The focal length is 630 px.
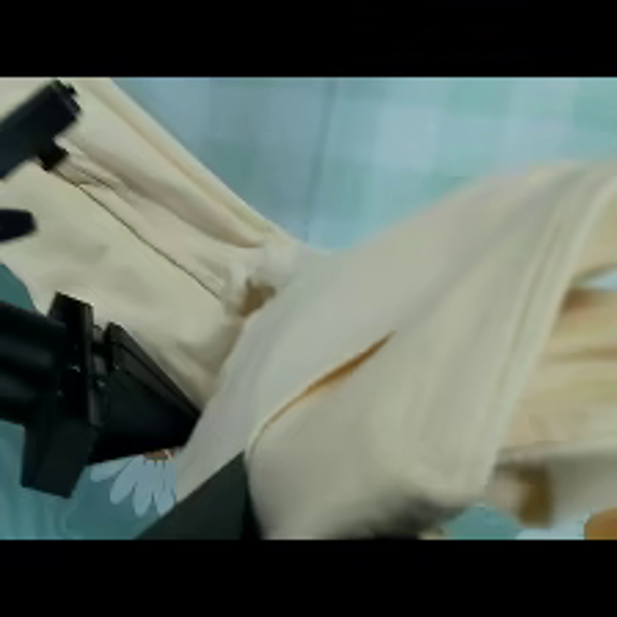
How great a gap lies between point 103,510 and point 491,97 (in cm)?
39.1

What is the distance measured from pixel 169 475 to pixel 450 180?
281 millimetres

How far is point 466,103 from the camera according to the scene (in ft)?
1.35

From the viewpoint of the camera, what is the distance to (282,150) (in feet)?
1.42

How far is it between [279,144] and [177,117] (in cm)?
7.6

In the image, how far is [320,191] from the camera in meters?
0.43

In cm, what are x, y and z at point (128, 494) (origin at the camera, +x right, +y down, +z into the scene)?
(-10.2, 11.0, 46.3)

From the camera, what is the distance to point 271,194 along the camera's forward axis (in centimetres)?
43.7

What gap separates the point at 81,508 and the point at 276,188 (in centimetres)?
27.3

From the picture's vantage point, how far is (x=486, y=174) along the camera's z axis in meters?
0.41

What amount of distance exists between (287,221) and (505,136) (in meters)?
0.15

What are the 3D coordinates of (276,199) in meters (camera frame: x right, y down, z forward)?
(0.007, -0.100, 0.437)

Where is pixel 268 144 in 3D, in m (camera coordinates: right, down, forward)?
(0.001, -0.137, 0.435)

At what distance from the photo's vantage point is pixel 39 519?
476 mm

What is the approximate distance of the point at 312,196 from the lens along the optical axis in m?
0.43

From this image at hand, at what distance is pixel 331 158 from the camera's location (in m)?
0.43

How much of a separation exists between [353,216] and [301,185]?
4.2 centimetres

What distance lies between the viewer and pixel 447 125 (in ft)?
1.36
